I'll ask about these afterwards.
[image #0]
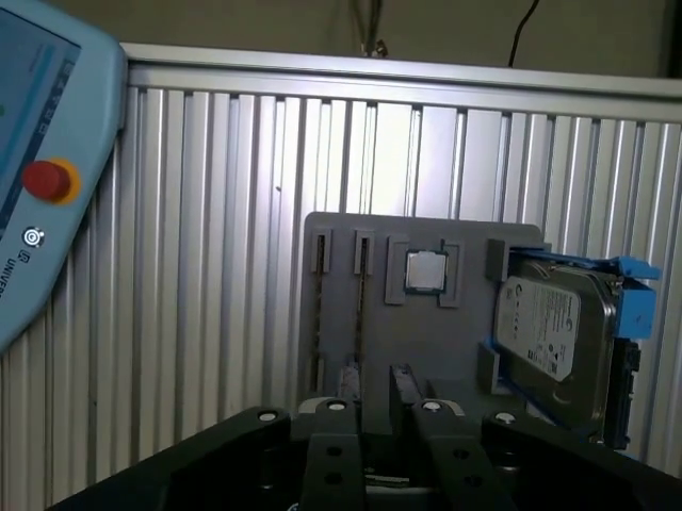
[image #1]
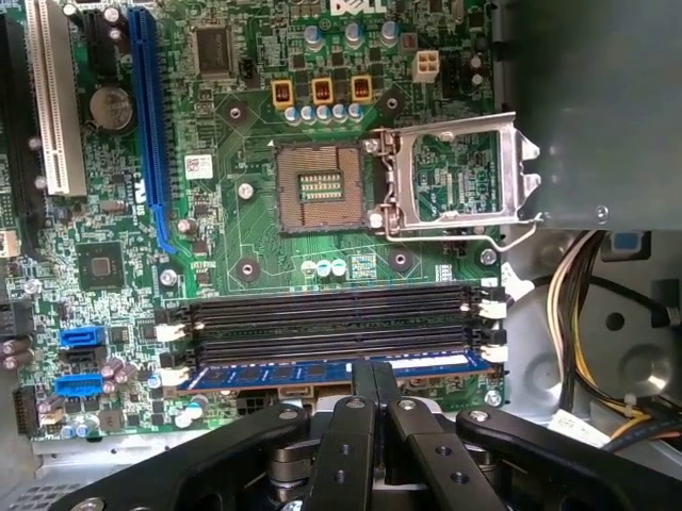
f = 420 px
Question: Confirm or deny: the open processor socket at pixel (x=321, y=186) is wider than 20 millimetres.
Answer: yes

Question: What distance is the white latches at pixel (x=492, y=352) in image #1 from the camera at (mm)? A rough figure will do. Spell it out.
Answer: one hundred ninety-four millimetres

